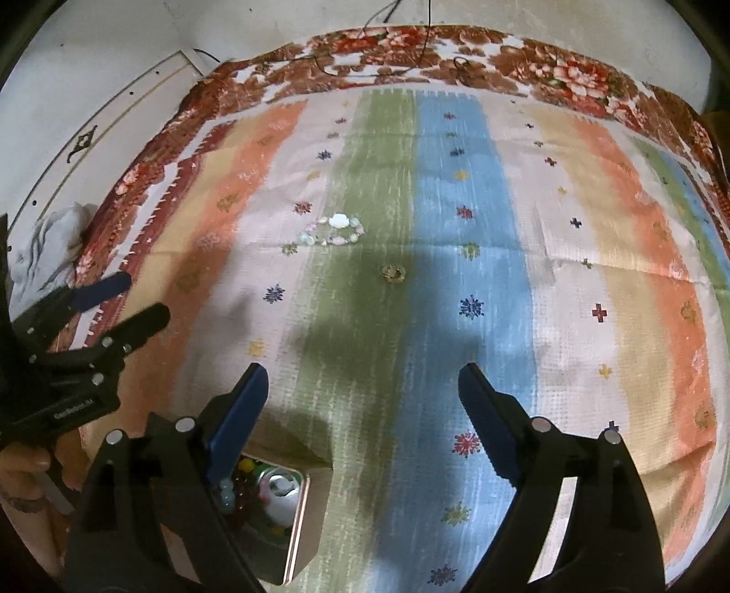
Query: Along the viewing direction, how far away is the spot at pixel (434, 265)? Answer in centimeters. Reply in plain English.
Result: In this image, the depth of the spot at pixel (434, 265) is roughly 26.3 cm.
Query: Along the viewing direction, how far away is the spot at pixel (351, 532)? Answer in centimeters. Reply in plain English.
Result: In this image, the depth of the spot at pixel (351, 532) is roughly 16.1 cm.
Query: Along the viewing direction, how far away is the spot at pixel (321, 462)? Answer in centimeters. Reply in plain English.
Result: In this image, the depth of the spot at pixel (321, 462) is roughly 19.6 cm.
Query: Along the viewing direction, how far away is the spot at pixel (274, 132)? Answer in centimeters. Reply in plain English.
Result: In this image, the depth of the spot at pixel (274, 132) is roughly 44.0 cm.
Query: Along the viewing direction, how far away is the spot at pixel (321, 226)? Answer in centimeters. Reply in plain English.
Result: In this image, the depth of the spot at pixel (321, 226) is roughly 30.8 cm.
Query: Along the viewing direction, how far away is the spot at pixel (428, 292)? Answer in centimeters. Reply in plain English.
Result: In this image, the depth of the spot at pixel (428, 292) is roughly 25.2 cm.
